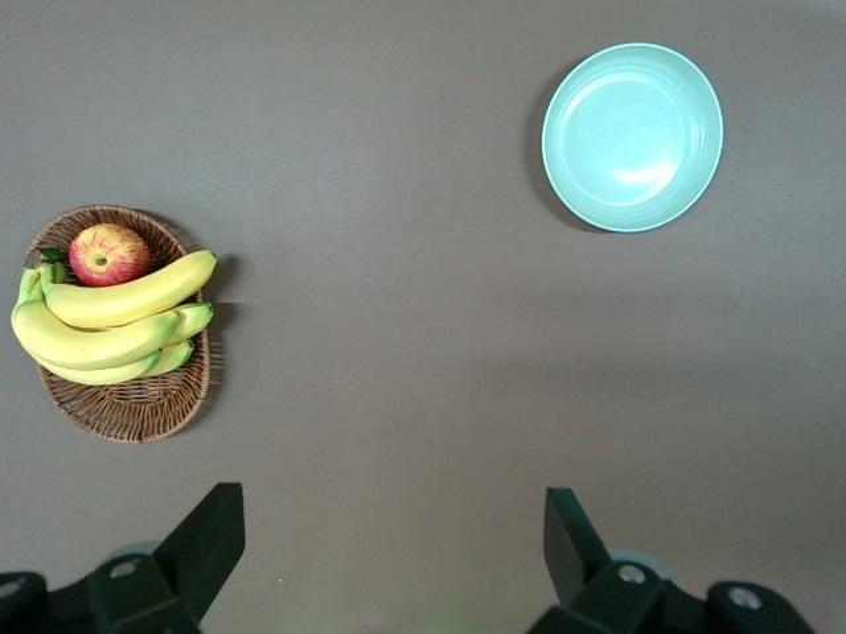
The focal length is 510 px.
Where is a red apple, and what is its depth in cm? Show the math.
Pixel: (107, 254)
Edges: (103, 223), (114, 284)
Size in the image = √((114 − 103)² + (284 − 223)²) = 62 px
Actual size ≈ 6.5 cm
Distance from the camera = focal length × actual size / size in the image = 510 × 6.5 / 62 = 53.5 cm
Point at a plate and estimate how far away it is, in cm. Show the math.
Pixel: (632, 122)
Edges: (632, 44), (632, 231)
Size in the image = 231 − 44 = 187 px
Actual size ≈ 19.8 cm
Distance from the camera = focal length × actual size / size in the image = 510 × 19.8 / 187 = 54.0 cm
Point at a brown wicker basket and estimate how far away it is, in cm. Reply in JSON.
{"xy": [139, 410], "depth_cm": 61.9}
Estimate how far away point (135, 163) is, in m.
0.581
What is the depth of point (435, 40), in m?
0.560
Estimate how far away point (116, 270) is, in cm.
53.3
